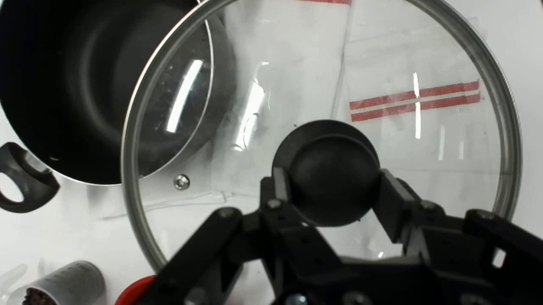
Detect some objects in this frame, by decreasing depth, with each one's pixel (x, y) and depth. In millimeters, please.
1. white towel: [158, 190]; 430 mm
2. black cooking pot: [70, 71]; 411 mm
3. white towel: [289, 53]; 383 mm
4. white towel: [426, 109]; 368 mm

